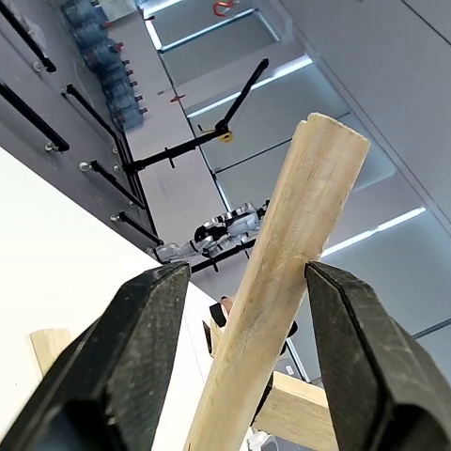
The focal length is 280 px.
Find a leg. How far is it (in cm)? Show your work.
Position in the image: (283, 273)
Opposite edges: (243, 277), (300, 302)
Apparent size = sqrt((300 - 243)**2 + (302 - 277)**2) = 62 px
Physical size ~ 2.3 cm
Depth = focal length * physical size / apparent size = 280 * 2.3 / 62 = 10.4 cm
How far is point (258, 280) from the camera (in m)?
0.106
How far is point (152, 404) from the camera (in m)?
0.070
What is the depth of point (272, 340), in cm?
11.0
